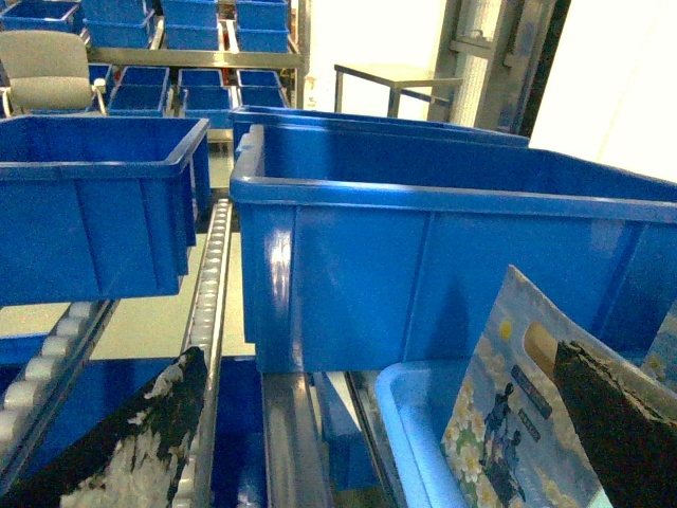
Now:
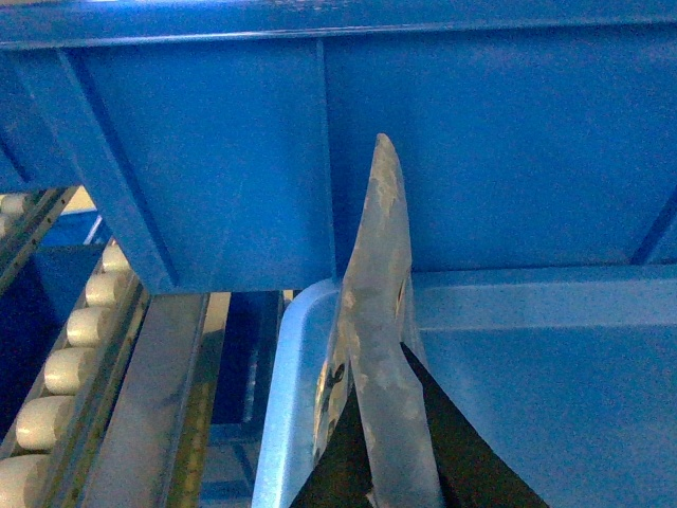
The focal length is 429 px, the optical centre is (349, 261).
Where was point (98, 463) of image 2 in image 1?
[272, 484]
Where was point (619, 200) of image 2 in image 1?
[581, 310]
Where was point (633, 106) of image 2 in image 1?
[585, 257]
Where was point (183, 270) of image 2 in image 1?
[308, 350]
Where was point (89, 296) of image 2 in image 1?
hidden
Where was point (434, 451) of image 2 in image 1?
on the gripper
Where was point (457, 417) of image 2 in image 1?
on the gripper
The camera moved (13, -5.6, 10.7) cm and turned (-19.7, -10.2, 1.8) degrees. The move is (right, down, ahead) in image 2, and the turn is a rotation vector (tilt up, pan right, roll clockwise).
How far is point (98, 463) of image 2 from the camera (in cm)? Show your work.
Match in image 1: (272, 484)
Lens distortion: small
Corrected for the turn = (272, 484) rotated by (19.7, 10.2, -1.8) degrees = (358, 318)
Parallax in x = 358 - 98 = 260 px
Pixels from centre = 358 - 349 = 9 px
Depth = (focal length * move right - pixels from centre * move ahead) / parallax = (429 * 13 - 9 * 10.7) / 260 = (5577 - 96.3) / 260 = 5480.7 / 260 = 21.1 cm
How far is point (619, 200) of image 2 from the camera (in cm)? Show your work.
Match in image 1: (581, 310)
Lens distortion: small
Corrected for the turn = (581, 310) rotated by (19.7, 10.2, -1.8) degrees = (699, 147)
Parallax in x = 699 - 619 = 80 px
Pixels from centre = 699 - 349 = 350 px
Depth = (focal length * move right - pixels from centre * move ahead) / parallax = (429 * 13 - 350 * 10.7) / 80 = (5577 - 3745) / 80 = 1832 / 80 = 22.9 cm
